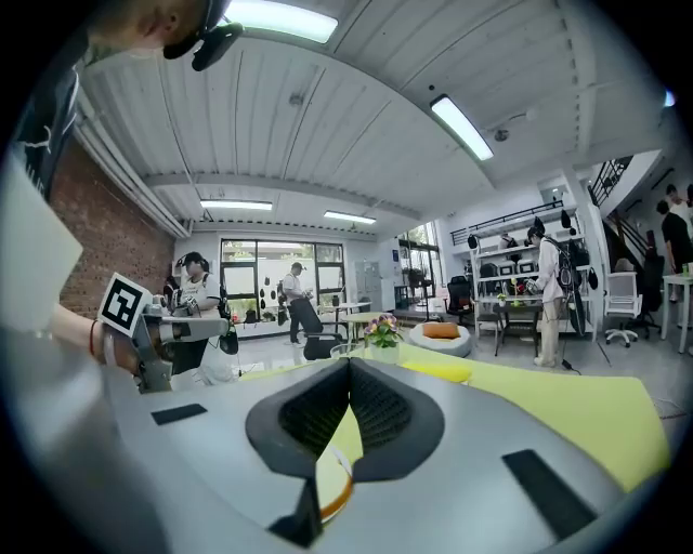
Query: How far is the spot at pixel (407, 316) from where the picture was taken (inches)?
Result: From the viewpoint of this photo, the spot at pixel (407, 316) is 164.3in away.
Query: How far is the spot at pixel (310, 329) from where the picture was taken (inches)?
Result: From the viewpoint of this photo, the spot at pixel (310, 329) is 63.2in away.
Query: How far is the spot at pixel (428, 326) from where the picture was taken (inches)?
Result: From the viewpoint of this photo, the spot at pixel (428, 326) is 93.0in away.
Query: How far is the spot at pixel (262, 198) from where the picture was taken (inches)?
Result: From the viewpoint of this photo, the spot at pixel (262, 198) is 107.8in away.
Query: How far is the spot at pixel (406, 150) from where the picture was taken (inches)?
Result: From the viewpoint of this photo, the spot at pixel (406, 150) is 73.2in away.
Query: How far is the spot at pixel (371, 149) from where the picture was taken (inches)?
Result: From the viewpoint of this photo, the spot at pixel (371, 149) is 73.6in away.
